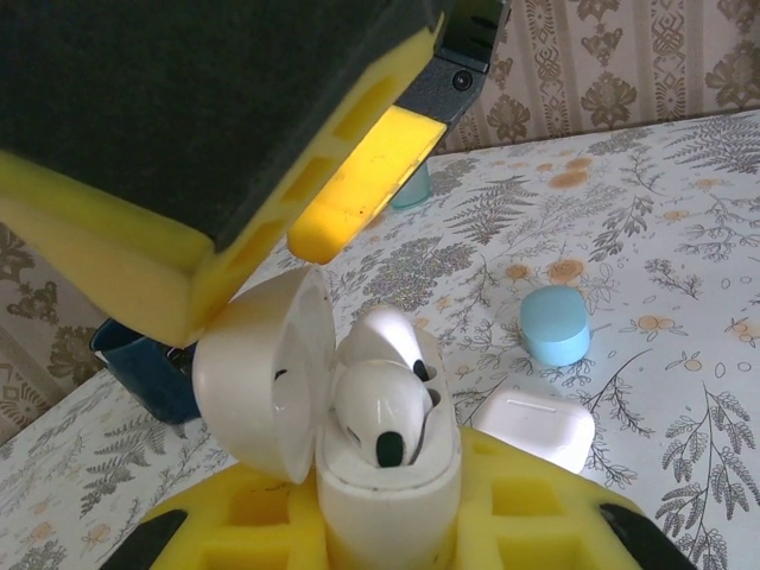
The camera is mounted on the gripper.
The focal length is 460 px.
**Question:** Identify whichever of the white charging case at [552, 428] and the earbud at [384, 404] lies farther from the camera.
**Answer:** The white charging case.

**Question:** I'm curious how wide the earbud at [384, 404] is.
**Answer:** About 1.3 cm.

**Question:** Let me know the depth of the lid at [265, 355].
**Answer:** About 5.7 cm.

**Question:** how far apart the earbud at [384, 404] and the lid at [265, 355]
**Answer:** About 1.7 cm.

